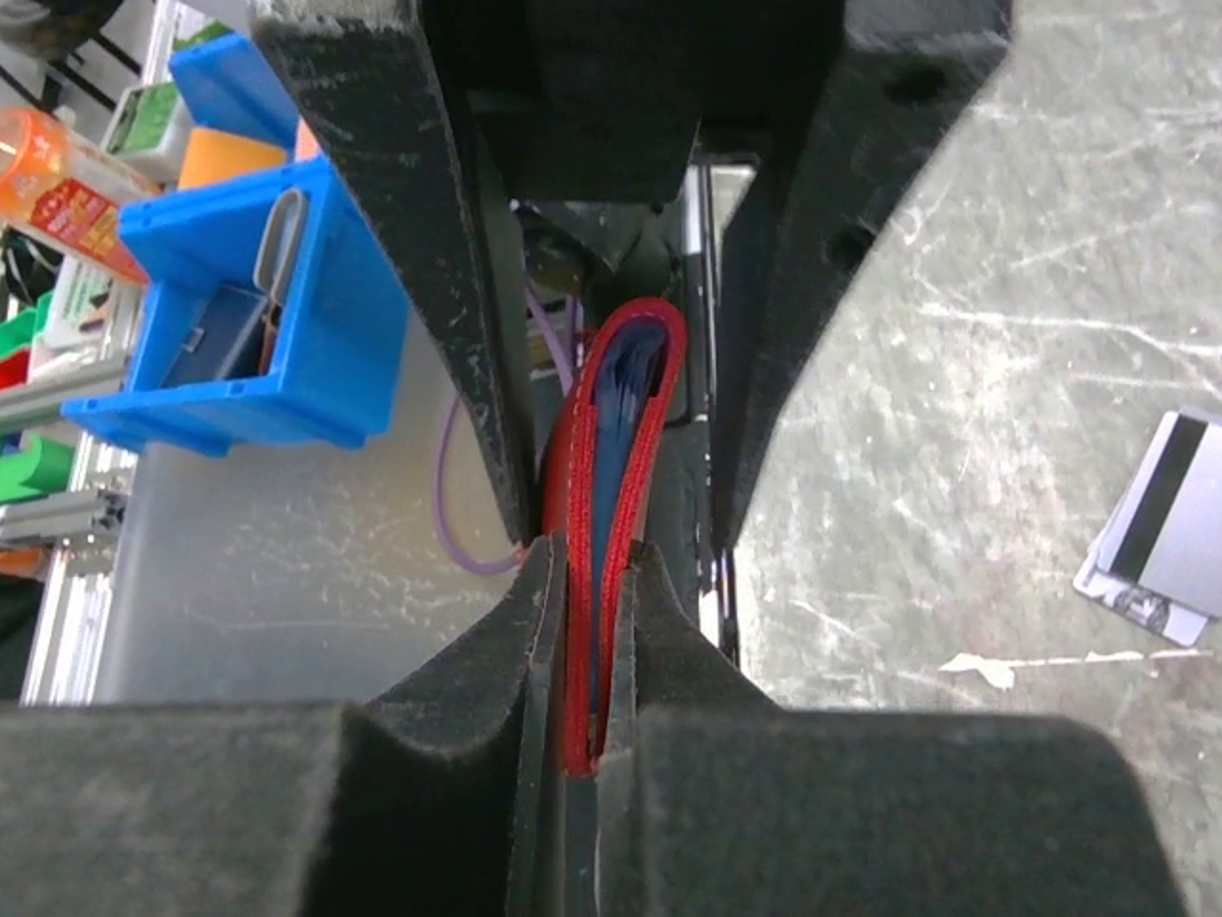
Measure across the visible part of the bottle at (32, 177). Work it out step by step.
True size ≈ 8.6 cm
Endpoints: (6, 219), (65, 127)
Size in the image = √((65 - 6)² + (219 - 127)²) = 109 px
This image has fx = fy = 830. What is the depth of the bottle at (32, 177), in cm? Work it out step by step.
Distance = focal length · true size / size in the image = 830 · 8.6 / 109 = 65.5 cm
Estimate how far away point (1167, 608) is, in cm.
37.6
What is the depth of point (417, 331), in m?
0.613
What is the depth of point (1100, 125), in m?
0.462
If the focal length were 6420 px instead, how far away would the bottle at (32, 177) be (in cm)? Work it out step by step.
Distance = focal length · true size / size in the image = 6420 · 8.6 / 109 = 506.5 cm
